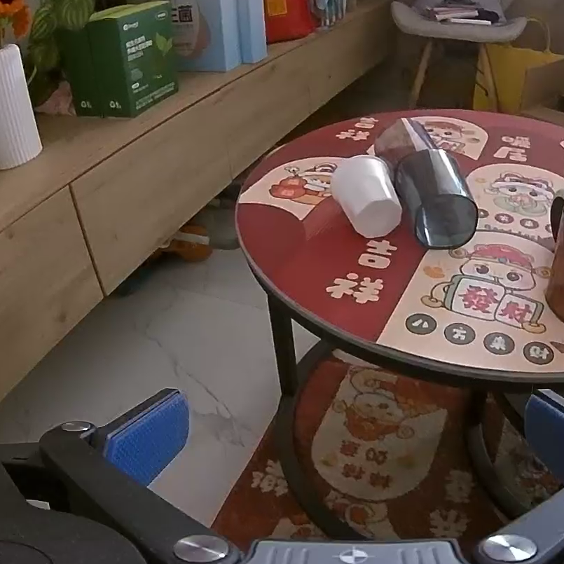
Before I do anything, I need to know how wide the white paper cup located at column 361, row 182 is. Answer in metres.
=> 0.055 metres
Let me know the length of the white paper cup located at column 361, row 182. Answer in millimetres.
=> 84 millimetres
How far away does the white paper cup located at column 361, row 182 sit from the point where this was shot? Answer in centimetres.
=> 49.9 centimetres
